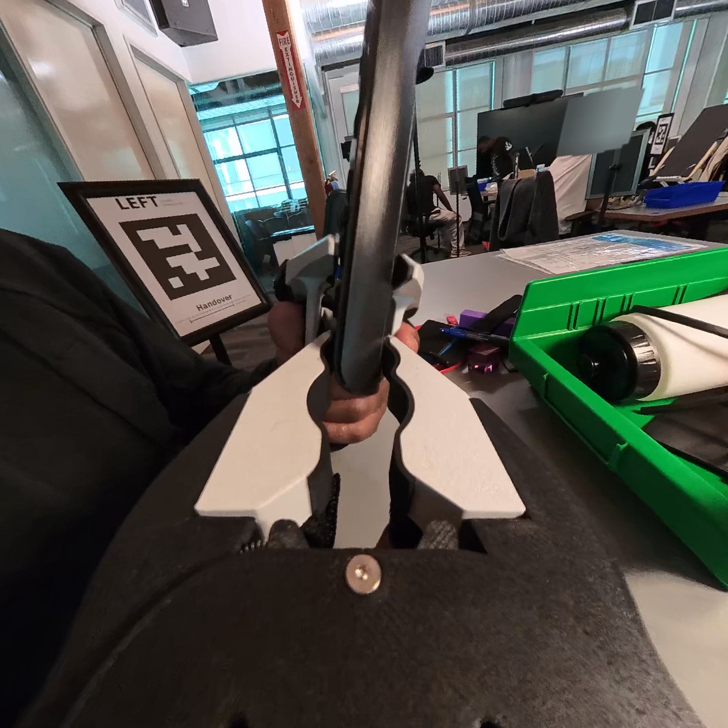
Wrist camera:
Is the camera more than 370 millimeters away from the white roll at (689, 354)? No
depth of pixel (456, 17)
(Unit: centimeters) Roughly 365.8 centimeters
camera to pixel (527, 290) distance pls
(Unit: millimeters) Roughly 270 millimeters
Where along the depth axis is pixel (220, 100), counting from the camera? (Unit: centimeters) Roughly 387.9 centimeters
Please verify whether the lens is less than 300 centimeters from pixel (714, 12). No
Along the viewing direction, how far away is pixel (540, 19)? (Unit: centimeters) Roughly 398.5 centimeters
